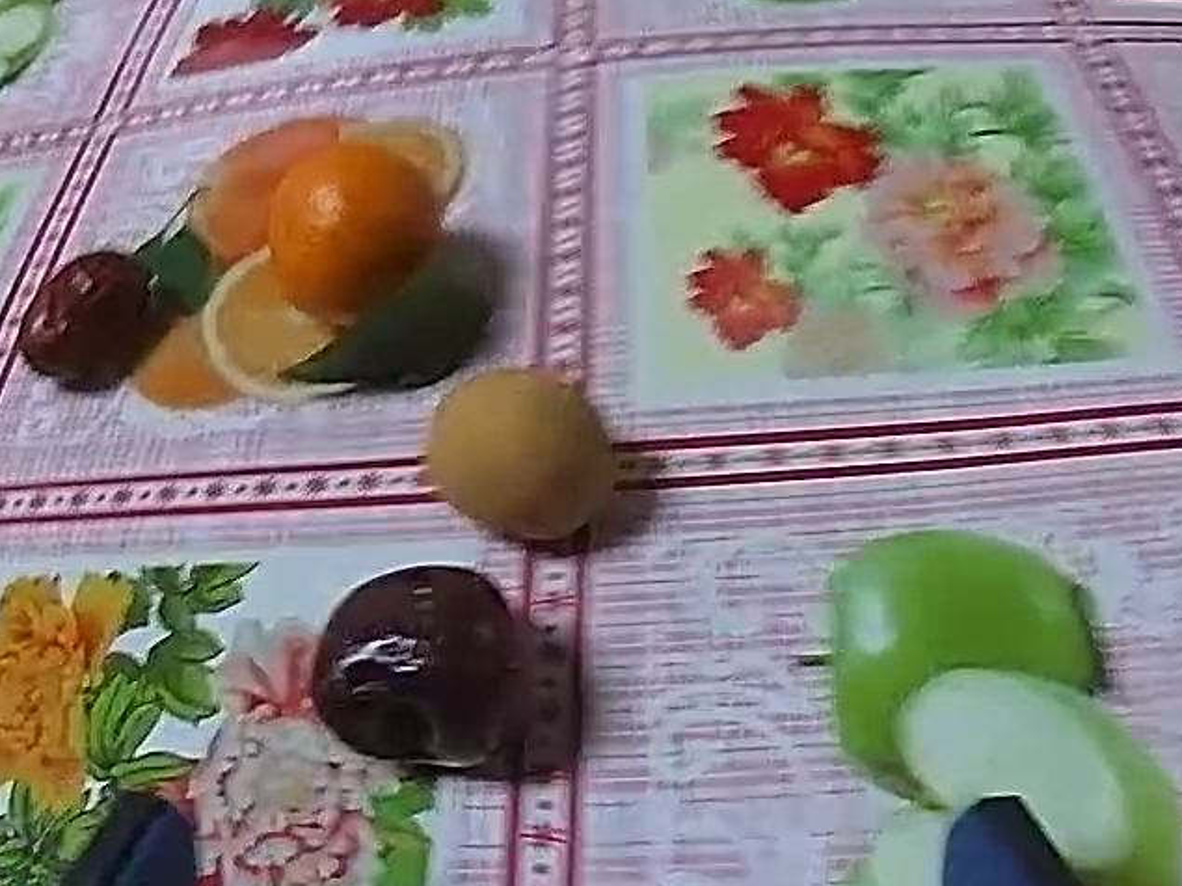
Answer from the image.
(1) If the image were displayed upside down on a monitor, which of the dark red plum or the brown round fruit seen at (520, 455) would a viewer see further down the screen?
(A) the dark red plum
(B) the brown round fruit
Solution: (B)
(2) Picture a shutter sliding down over the image from the top. Which gets covered first: the dark red plum or the brown round fruit seen at (520, 455)?
(A) the brown round fruit
(B) the dark red plum
Solution: (A)
